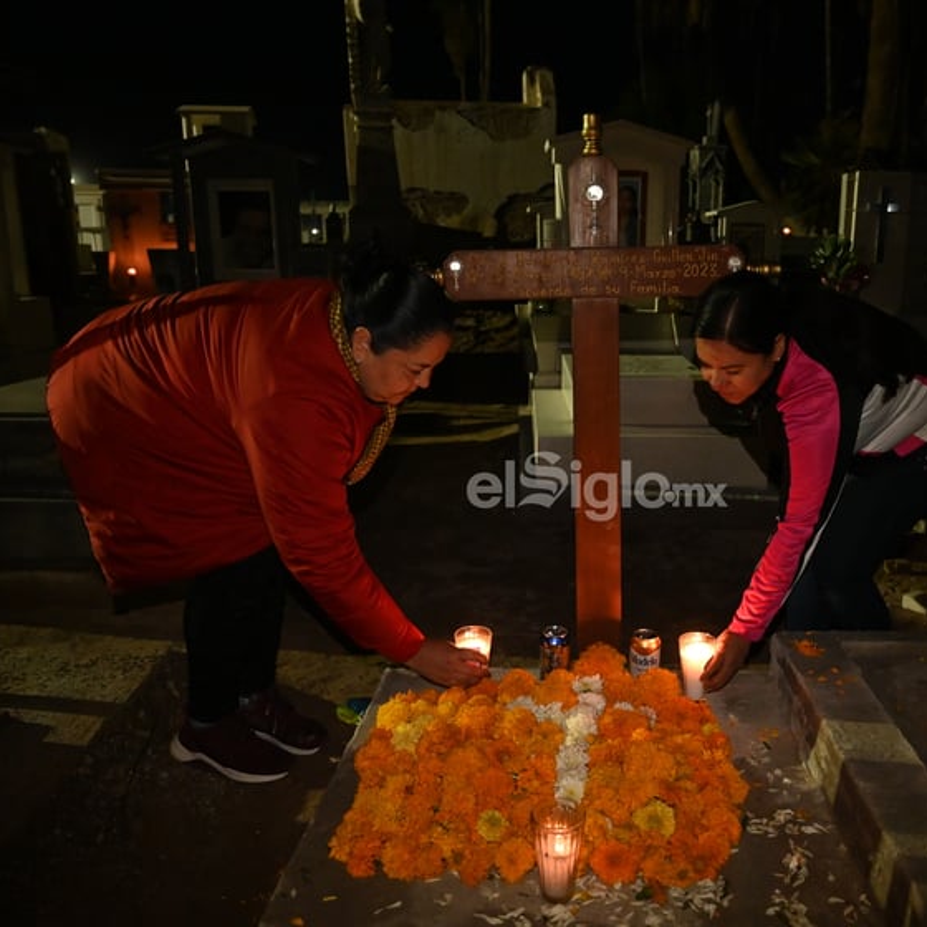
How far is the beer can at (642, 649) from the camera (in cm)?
313.7
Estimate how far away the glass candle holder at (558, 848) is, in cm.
214.1
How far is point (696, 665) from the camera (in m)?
3.09
